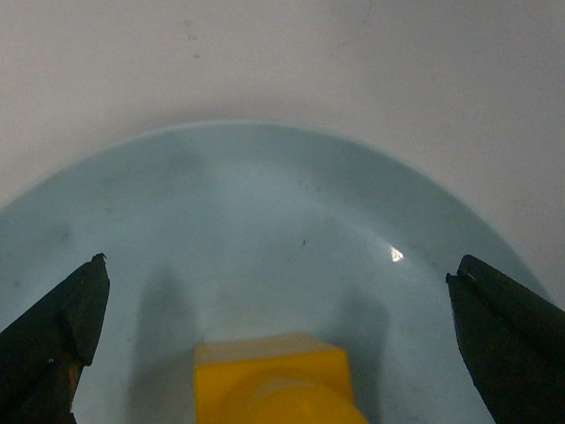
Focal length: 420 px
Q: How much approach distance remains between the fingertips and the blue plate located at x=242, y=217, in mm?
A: 31
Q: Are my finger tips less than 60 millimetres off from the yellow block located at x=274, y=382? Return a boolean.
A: true
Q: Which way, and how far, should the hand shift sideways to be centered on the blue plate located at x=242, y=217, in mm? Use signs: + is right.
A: -8
